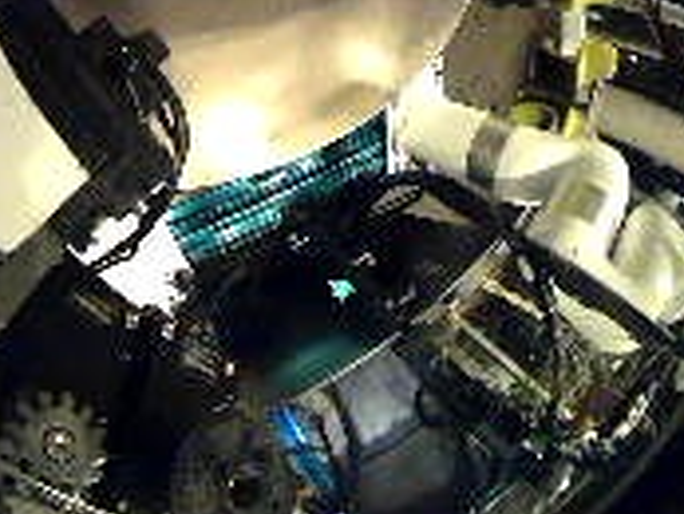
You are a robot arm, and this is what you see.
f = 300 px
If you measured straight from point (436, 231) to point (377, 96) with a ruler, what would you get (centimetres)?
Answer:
around 24.2 centimetres
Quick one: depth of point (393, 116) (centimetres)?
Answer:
around 40.3 centimetres
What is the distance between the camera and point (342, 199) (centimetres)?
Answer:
around 45.4 centimetres
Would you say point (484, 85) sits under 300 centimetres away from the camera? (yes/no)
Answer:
yes
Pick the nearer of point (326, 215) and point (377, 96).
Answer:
point (377, 96)
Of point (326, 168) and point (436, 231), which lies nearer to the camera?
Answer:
point (326, 168)
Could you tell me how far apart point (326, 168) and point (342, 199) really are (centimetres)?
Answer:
around 6.9 centimetres
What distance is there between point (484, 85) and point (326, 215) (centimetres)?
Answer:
around 200.3 centimetres
